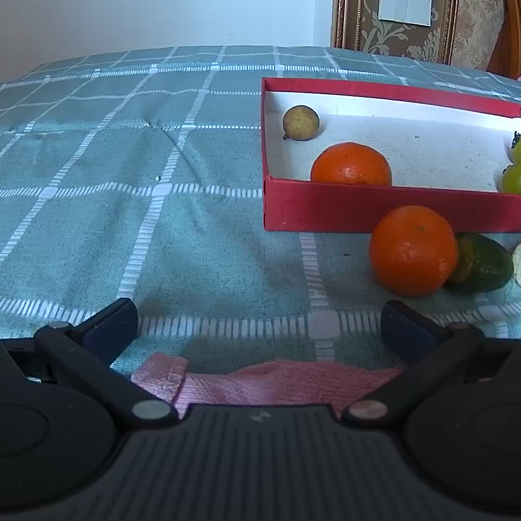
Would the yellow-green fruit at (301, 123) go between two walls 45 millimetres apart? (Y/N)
Y
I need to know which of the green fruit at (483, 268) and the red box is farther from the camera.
the red box
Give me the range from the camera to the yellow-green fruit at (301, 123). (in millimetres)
281 millimetres
